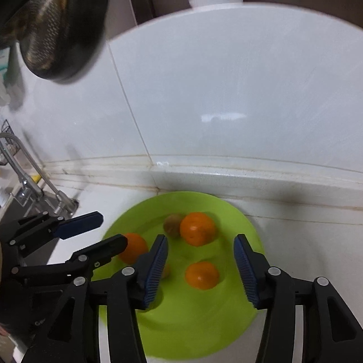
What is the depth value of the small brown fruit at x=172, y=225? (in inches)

Its depth is about 8.4in.

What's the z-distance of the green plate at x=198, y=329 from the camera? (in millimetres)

124mm.

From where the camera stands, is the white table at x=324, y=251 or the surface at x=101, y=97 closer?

The white table at x=324, y=251 is closer to the camera.

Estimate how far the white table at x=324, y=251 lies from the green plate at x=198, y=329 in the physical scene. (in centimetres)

approx 17.6cm

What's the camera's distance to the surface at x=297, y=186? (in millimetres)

Approximately 189mm.

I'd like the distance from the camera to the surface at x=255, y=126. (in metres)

The surface at x=255, y=126 sits about 0.174m away.

